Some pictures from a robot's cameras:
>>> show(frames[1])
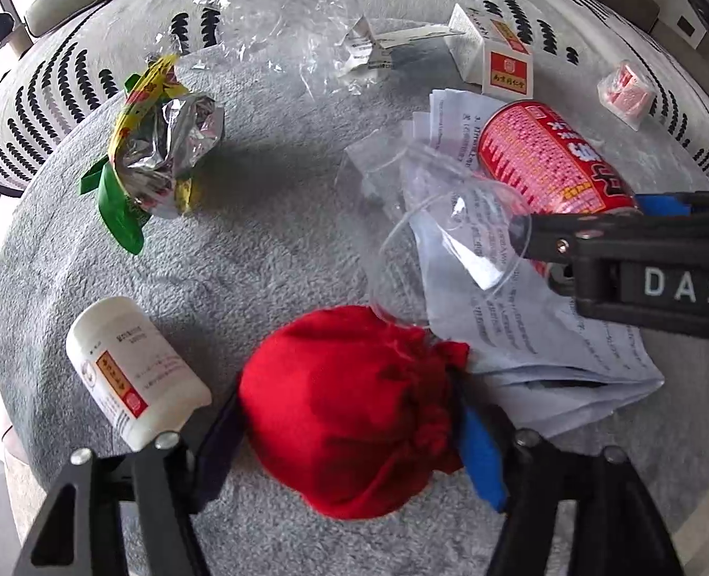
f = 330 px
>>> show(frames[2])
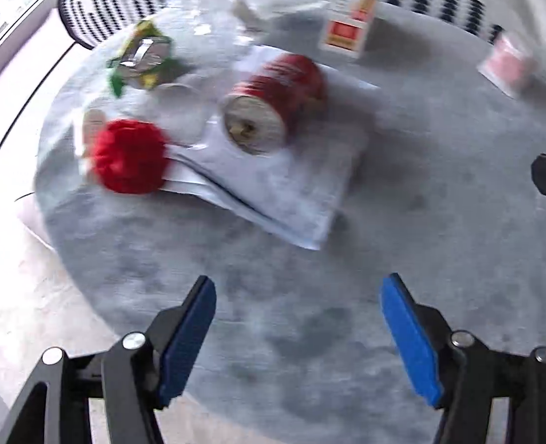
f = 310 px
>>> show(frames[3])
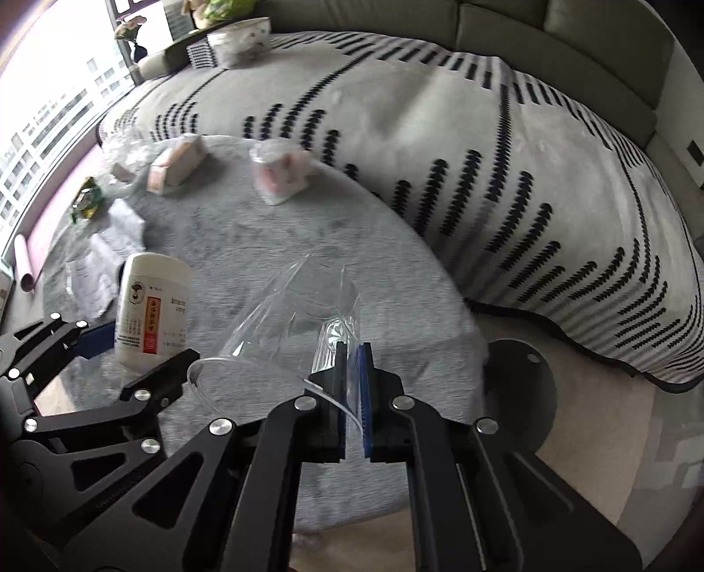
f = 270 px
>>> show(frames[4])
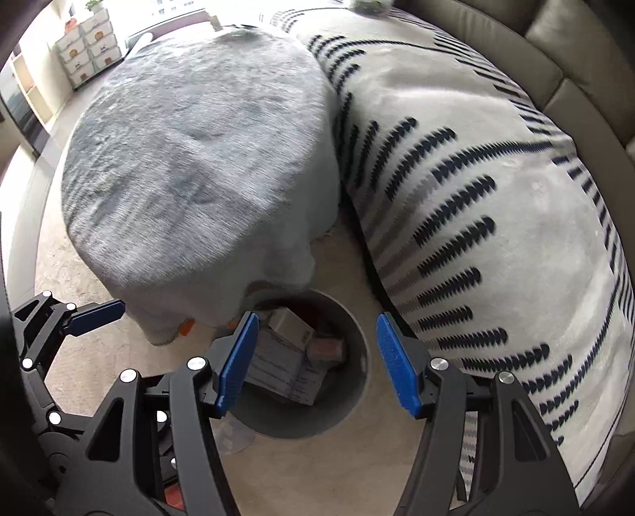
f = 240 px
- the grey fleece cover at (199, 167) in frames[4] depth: 23.2cm
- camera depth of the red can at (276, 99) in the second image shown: 22.0cm
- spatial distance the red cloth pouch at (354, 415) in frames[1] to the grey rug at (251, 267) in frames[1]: 10.4cm
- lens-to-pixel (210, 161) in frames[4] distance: 23.6cm
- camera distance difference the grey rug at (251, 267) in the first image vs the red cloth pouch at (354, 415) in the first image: 7.9cm
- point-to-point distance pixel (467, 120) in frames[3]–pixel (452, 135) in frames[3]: 6.9cm
